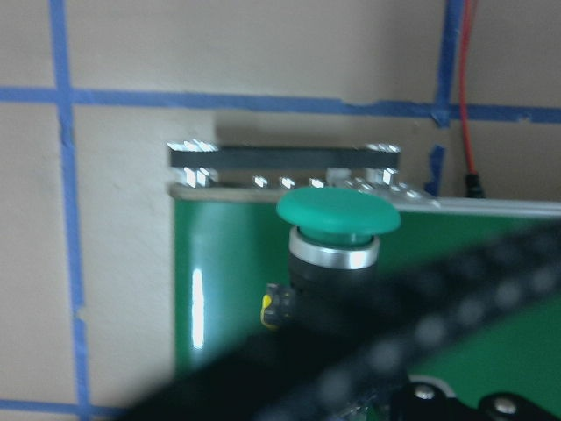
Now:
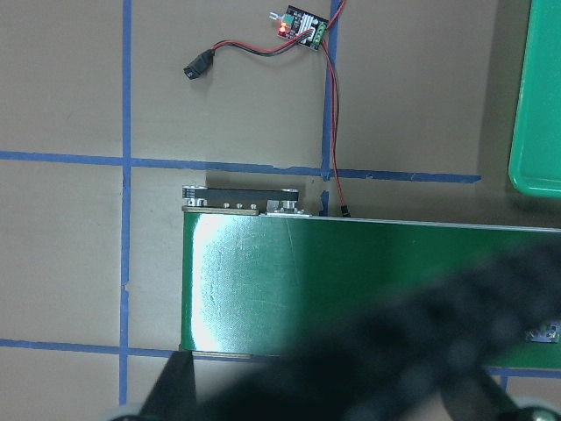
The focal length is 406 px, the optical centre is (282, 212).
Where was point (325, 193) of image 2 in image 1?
[438, 150]
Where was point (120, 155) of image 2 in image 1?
[51, 84]
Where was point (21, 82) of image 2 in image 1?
out of view
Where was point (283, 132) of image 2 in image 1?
[364, 32]
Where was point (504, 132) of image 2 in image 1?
out of view
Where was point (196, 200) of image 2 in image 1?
[198, 173]
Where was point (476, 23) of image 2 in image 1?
out of view
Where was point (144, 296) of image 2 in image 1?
[112, 330]
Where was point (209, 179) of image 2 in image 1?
[220, 126]
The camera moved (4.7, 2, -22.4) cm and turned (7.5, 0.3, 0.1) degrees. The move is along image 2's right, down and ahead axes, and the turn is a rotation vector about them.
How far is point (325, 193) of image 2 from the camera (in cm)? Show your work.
Same point in image 1: (438, 150)
Lens distortion: small
Without the rotation = (438, 150) rotated by (-7.5, -0.3, -0.1) degrees = (434, 203)
Shift in x = 434 − 325 = 109 px
Pixels from centre = 434 − 282 = 152 px
Depth = (focal length × move right − pixels from centre × move ahead) / shift = (406 × 4.7 − 152 × (-22.4)) / 109 = (1908.2 − (-3404.8)) / 109 = 5313 / 109 = 48.7 cm
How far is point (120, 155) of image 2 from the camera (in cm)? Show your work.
Same point in image 1: (51, 84)
Lens distortion: small
Without the rotation = (51, 84) rotated by (-7.5, -0.3, -0.1) degrees = (55, 141)
Shift in x = 55 − 120 = -65 px
Pixels from centre = 55 − 282 = -227 px
Depth = (focal length × move right − pixels from centre × move ahead) / shift = (406 × 4.7 − (-227) × (-22.4)) / (-65) = (1908.2 − 5084.8) / (-65) = -3176.6 / (-65) = 48.9 cm
